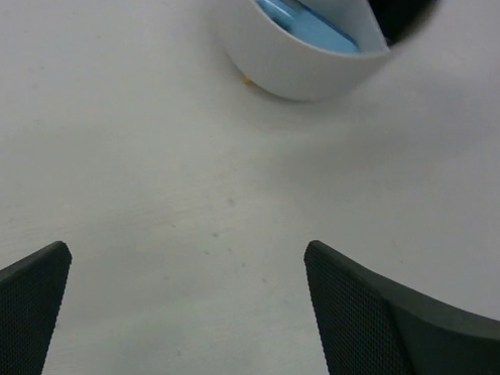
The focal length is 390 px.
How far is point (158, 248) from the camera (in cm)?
30.2
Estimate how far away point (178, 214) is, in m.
0.308
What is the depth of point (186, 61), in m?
0.330
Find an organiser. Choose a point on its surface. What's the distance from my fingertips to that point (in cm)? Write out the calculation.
Where the fingertips would meet: pixel (182, 271), depth ≈ 14.8 cm
Organiser: pixel (294, 70), depth ≈ 25.9 cm
Ahead = object depth − fingertip depth = 25.9 − 14.8 = 11.1 cm
Right of the fingertips ≈ 6.8 cm
Down from the fingertips ≈ -11.5 cm
Straight-line distance = √(ahead² + right² + down²) = √(11.1² + 6.8² + (-11.5)²) = 17.4 cm
